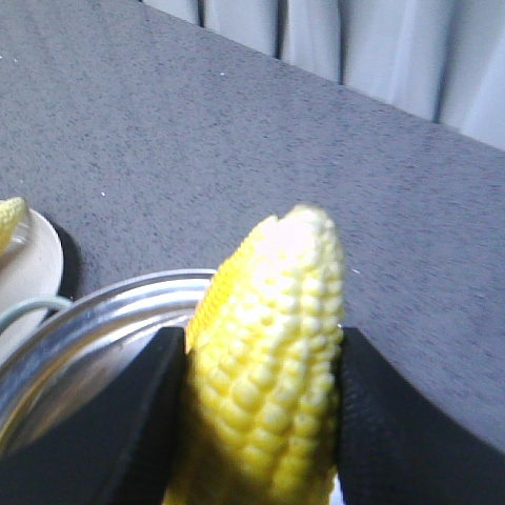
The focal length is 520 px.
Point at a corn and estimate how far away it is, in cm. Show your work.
Pixel: (264, 336)
Endpoints: (188, 352), (334, 359)
Span in the image = sqrt((334 - 188)**2 + (359 - 352)**2) = 146 px
Actual span ~ 3.0 cm
Depth = focal length * actual span / span in the image = 520 * 3.0 / 146 = 10.7 cm
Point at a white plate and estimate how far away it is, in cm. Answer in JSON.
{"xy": [27, 270], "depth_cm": 47.7}
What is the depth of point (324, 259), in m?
0.104
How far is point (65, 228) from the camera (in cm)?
50.7
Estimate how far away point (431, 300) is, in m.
0.427
